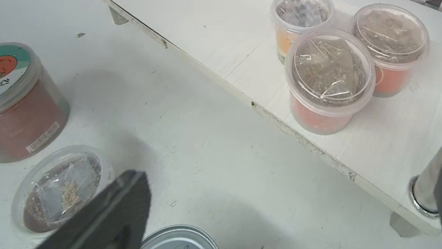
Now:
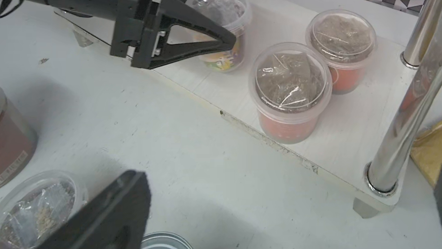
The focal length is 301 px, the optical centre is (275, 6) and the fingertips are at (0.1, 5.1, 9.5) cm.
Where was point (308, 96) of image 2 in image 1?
[351, 88]
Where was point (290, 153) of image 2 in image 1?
[325, 155]
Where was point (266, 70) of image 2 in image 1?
[303, 57]
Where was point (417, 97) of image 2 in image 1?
out of view
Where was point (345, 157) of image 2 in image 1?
[386, 167]
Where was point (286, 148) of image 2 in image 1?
[321, 150]
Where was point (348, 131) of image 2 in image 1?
[391, 138]
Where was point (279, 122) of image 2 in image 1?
[317, 113]
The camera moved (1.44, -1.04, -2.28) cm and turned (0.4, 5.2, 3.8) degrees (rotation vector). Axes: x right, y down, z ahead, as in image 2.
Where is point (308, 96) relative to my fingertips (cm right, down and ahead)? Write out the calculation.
Match in image 1: (351, 88)
Lens distortion: small
With the camera's turn undone = (351, 88) rotated by (-0.4, -5.2, -3.8) degrees = (328, 84)
Disparity in x = 328 - 308 = 20 px
Pixels from centre = 328 - 275 = 53 px
Depth = (focal length · move right - pixels from centre · move ahead) / disparity = (301 · 1.44 - 53 · (-2.28)) / 20 = (433.44 - (-120.84)) / 20 = 554.28 / 20 = 27.7 cm
Right of the camera ≈ 3.0 cm
Down from the camera ≈ 7.8 cm
From the fingertips = (right, down, depth) - fingertips = (3.0, 7.8, 27.7) - (0.1, 5.1, 9.5) = (2.9, 2.7, 18.2) cm
Between the fingers? no
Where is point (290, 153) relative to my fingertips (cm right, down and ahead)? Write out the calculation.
Match in image 1: (325, 155)
Lens distortion: small
With the camera's turn undone = (325, 155) rotated by (-0.4, -5.2, -3.8) degrees = (307, 153)
Disparity in x = 307 - 290 = 17 px
Pixels from centre = 307 - 275 = 32 px
Depth = (focal length · move right - pixels from centre · move ahead) / disparity = (301 · 1.44 - 32 · (-2.28)) / 17 = (433.44 - (-72.96)) / 17 = 506.4 / 17 = 29.8 cm
Right of the camera ≈ 1.4 cm
Down from the camera ≈ 13.6 cm
From the fingertips = (right, down, depth) - fingertips = (1.4, 13.6, 29.8) - (0.1, 5.1, 9.5) = (1.3, 8.5, 20.3) cm
Between the fingers? no
